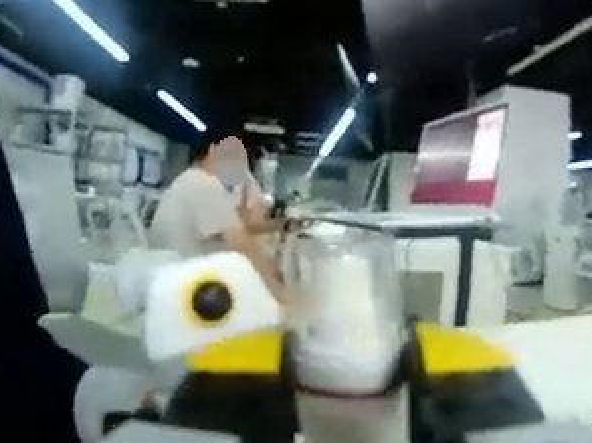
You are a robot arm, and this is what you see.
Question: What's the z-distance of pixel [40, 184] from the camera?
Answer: 126.4 cm

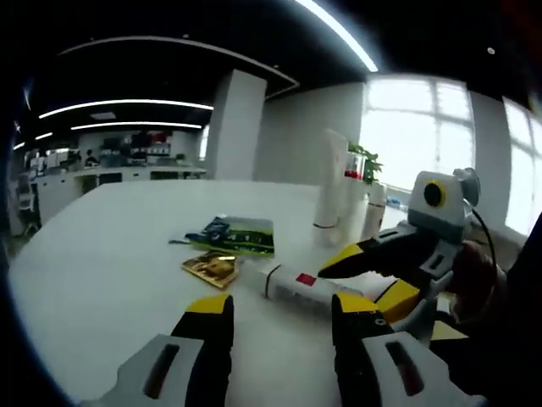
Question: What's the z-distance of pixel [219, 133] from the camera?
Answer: 258.2 cm

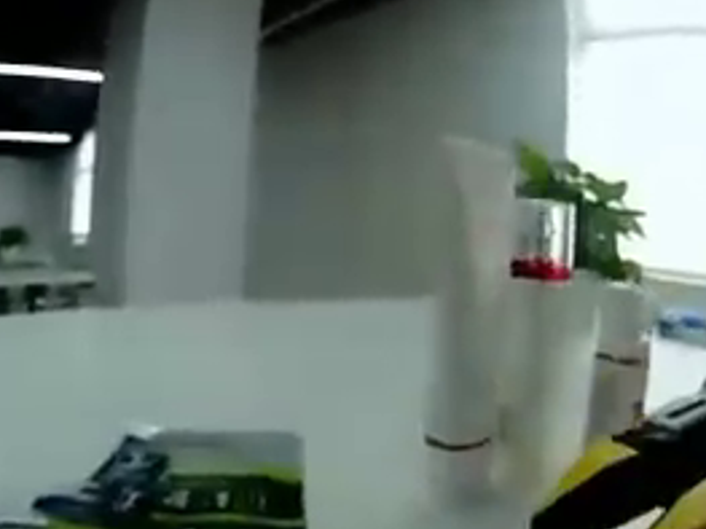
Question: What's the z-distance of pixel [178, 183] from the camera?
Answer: 291.8 cm

